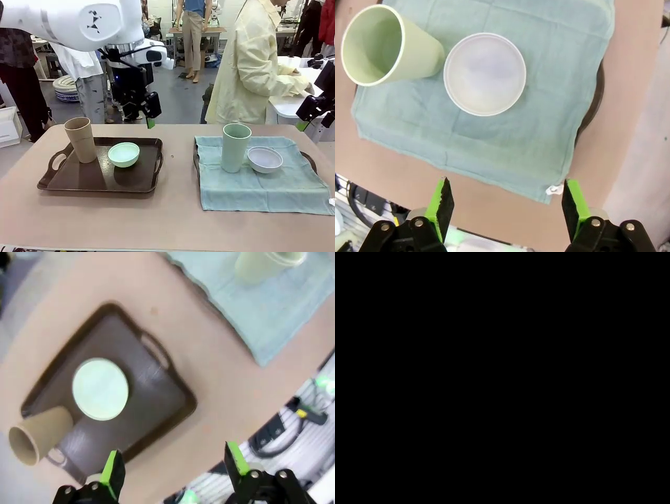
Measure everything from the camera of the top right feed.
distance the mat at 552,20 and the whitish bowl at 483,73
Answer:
I'd say 5.3 in.
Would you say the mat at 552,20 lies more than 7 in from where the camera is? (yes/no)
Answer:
Yes
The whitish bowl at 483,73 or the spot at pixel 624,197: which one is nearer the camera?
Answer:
The whitish bowl at 483,73 is in front.
